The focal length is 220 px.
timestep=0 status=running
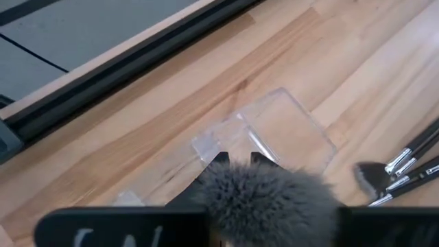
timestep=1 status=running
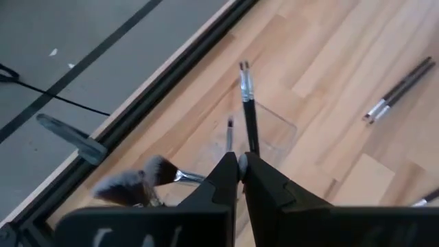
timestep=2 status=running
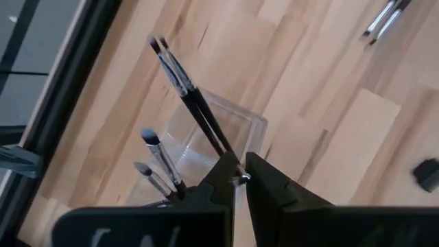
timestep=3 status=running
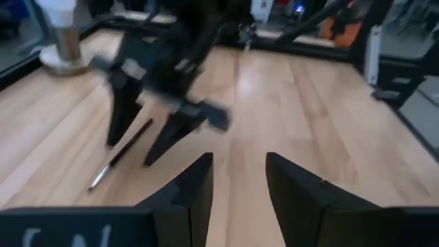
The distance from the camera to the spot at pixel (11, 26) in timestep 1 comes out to 1502 mm.
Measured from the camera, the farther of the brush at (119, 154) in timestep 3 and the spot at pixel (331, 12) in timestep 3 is the spot at pixel (331, 12) in timestep 3.
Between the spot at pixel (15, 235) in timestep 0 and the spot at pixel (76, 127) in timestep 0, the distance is 89 mm.
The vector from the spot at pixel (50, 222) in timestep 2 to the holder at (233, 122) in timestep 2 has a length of 228 mm.
